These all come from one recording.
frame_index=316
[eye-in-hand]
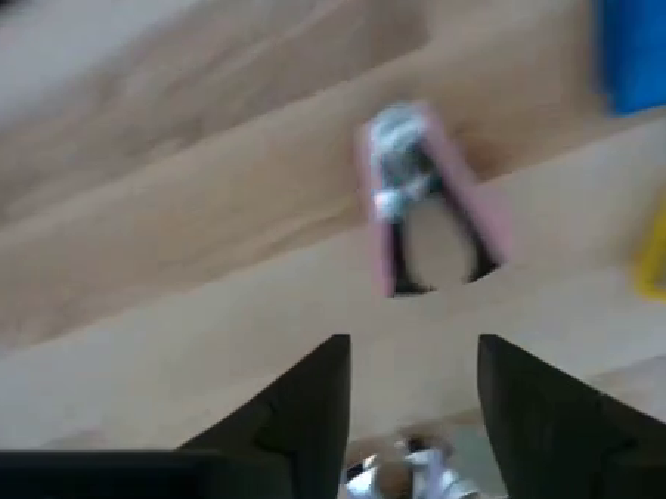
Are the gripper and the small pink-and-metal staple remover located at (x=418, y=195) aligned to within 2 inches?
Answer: Yes.
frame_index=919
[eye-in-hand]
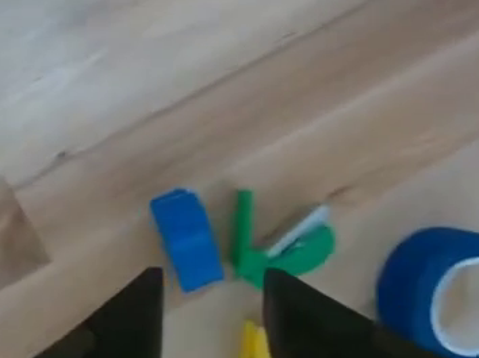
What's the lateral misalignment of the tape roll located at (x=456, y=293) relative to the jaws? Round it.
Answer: Right by 5 inches.
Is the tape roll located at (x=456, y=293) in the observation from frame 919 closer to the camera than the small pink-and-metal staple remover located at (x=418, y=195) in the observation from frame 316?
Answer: No.
